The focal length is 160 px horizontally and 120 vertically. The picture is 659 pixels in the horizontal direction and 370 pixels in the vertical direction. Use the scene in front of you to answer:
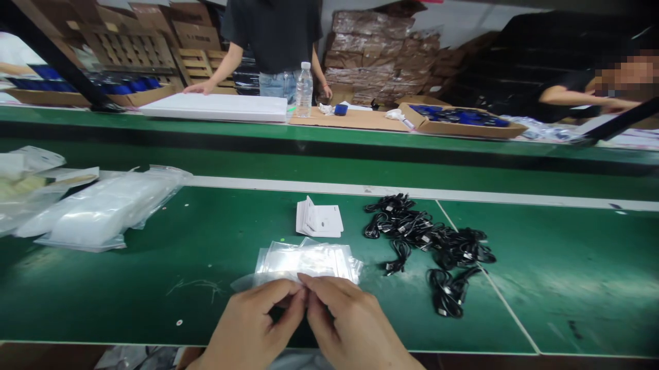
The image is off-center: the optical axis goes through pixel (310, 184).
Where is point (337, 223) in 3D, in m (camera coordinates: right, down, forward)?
(0.052, 0.099, 0.312)

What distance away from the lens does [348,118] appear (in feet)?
2.495

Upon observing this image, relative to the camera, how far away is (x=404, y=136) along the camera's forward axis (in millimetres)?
666

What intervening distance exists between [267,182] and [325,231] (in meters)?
0.201

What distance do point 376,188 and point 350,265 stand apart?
238mm

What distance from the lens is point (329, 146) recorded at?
2.022 ft

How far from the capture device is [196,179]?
1.272 feet

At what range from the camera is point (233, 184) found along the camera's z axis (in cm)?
38.3

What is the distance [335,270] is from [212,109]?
2.615 ft

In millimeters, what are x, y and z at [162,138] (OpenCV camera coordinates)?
(-584, -241, 631)

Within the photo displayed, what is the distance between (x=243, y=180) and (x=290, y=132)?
0.369 metres

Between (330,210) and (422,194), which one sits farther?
(422,194)

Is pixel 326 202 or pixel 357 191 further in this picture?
pixel 357 191

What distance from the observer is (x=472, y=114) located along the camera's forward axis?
30.39 inches

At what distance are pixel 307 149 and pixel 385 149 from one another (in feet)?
1.004

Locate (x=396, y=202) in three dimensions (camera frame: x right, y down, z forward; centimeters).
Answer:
(18.3, 4.9, 34.7)

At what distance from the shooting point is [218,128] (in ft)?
2.135

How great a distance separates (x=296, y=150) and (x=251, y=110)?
0.907 feet

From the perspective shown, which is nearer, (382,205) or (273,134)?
(382,205)

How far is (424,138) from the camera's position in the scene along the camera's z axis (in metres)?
0.669

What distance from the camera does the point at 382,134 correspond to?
66.0cm

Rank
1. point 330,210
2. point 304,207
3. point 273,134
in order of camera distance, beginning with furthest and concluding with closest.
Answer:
point 273,134 → point 330,210 → point 304,207

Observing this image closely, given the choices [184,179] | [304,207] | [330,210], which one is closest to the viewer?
[304,207]
